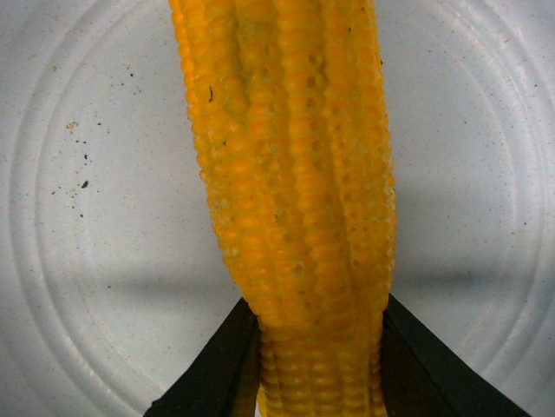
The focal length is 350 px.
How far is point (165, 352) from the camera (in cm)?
12.1
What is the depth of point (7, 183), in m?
0.11
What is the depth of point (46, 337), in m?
0.12
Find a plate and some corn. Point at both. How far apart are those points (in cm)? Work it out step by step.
Plate: pixel (118, 288), depth ≈ 11.8 cm
Corn: pixel (286, 109), depth ≈ 6.5 cm
Offset across the image ≈ 7.2 cm
Depth offset = 11.8 - 6.5 = 5.3 cm
Total distance = √(offset across the image² + depth offset²) = √(7.2² + 5.3²) = 8.9 cm
